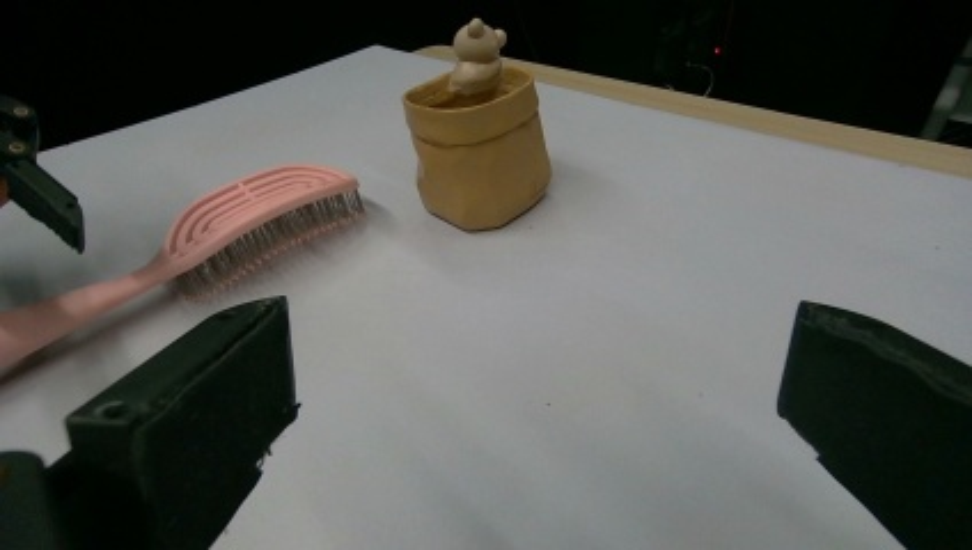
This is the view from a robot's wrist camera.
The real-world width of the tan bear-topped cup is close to 7.1 cm.
